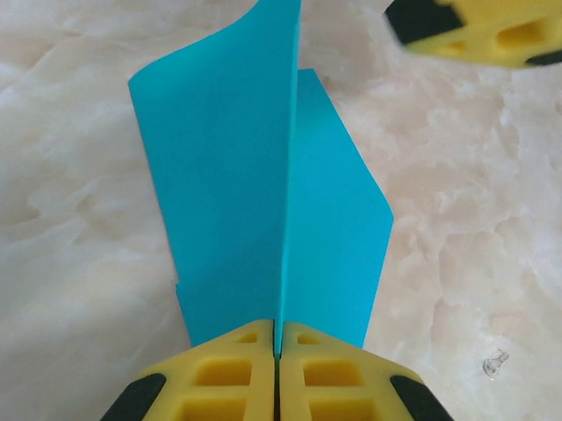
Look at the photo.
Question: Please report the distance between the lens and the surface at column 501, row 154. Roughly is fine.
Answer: 20 centimetres.

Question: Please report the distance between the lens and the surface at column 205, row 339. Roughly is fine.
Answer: 12 centimetres.

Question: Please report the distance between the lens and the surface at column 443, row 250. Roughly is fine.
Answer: 16 centimetres.

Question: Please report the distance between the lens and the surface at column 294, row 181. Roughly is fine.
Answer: 15 centimetres.

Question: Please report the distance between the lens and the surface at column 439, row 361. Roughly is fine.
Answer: 13 centimetres.

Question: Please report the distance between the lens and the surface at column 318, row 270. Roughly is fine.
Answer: 14 centimetres.

